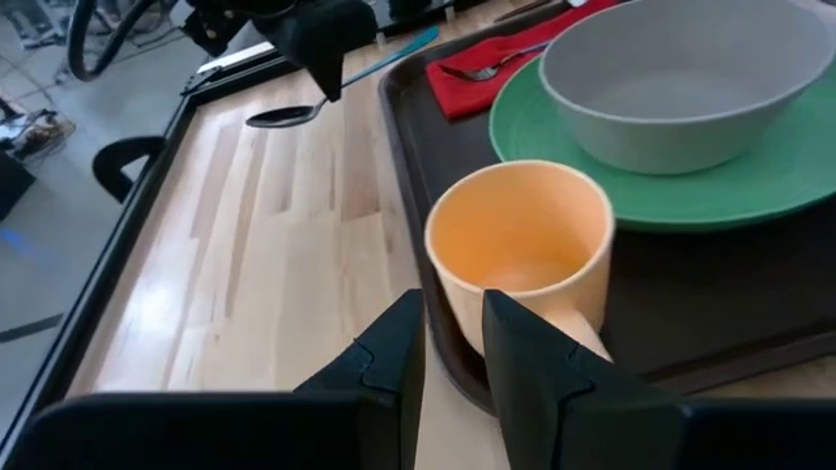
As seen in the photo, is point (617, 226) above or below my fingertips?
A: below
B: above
B
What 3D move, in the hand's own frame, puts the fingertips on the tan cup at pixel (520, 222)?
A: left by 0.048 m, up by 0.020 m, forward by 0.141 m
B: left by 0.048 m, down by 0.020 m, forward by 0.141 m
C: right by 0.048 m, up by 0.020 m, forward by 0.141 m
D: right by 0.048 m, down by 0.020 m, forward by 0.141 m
D
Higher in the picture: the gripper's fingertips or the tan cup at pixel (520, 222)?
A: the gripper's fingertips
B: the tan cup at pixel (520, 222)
B
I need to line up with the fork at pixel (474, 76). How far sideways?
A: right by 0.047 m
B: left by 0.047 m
A
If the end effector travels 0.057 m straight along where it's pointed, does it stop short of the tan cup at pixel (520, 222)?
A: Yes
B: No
A
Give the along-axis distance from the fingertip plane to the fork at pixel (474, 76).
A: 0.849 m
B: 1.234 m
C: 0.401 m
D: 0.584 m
C
